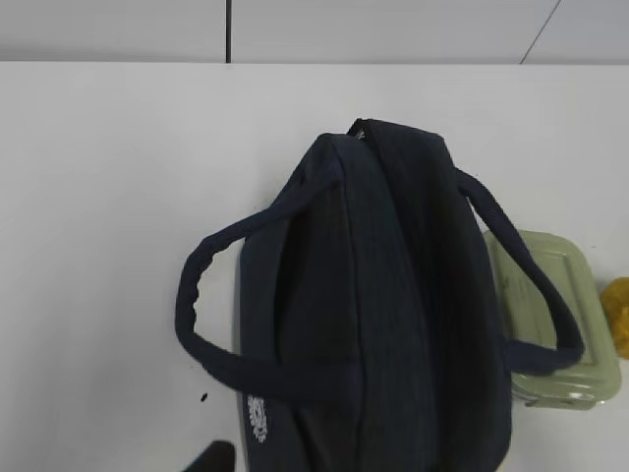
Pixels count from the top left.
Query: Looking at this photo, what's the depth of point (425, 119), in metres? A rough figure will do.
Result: Somewhere near 0.64 metres.
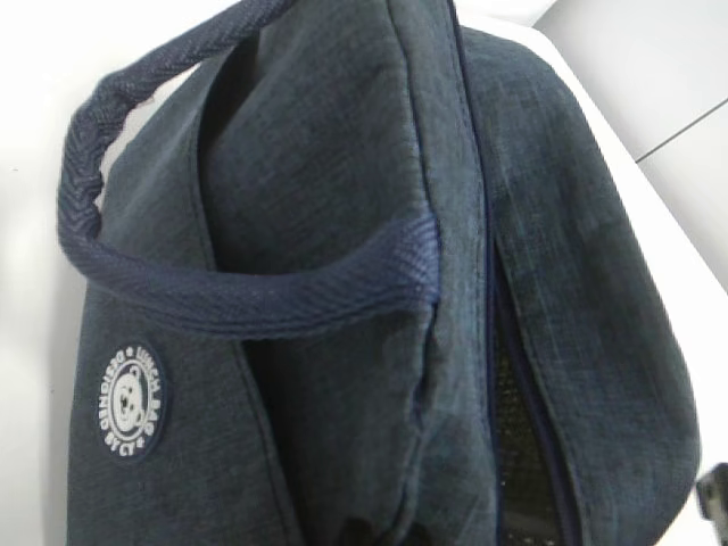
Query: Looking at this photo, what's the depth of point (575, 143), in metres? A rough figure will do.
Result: Somewhere near 0.18 metres.
